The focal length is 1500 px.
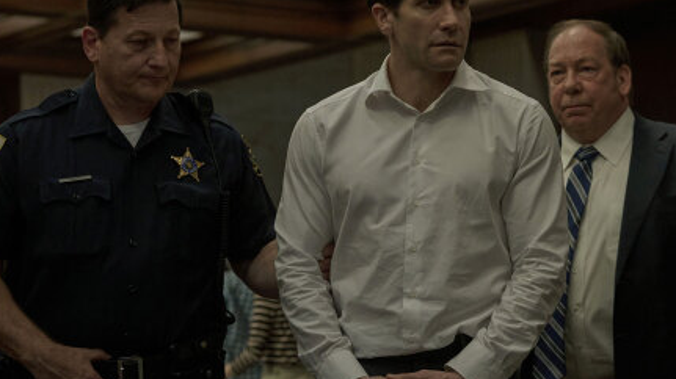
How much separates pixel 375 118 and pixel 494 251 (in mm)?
329

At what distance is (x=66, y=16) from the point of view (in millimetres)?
10022

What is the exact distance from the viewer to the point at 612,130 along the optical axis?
3.36 meters

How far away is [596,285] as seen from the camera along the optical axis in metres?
3.19

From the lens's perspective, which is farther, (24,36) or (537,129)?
(24,36)

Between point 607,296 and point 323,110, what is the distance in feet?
2.76

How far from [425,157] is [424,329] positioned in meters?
0.30

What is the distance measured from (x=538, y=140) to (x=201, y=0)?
26.0ft

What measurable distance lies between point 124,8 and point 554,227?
0.90 m

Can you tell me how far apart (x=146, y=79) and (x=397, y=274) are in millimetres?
644

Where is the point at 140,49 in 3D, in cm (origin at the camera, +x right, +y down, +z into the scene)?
(-37, -26, 280)

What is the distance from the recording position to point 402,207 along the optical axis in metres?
2.55

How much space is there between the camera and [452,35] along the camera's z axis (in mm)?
2580

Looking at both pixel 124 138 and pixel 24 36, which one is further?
pixel 24 36

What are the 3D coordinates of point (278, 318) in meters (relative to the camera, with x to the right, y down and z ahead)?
(-0.23, 0.49, 5.69)

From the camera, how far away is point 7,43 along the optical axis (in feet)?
35.9

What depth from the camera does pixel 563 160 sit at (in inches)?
134

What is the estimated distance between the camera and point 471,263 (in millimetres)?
2513

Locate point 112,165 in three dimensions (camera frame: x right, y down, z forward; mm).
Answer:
(-426, -46, 2837)

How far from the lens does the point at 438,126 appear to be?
2.61 m

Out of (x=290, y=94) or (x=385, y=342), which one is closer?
(x=385, y=342)
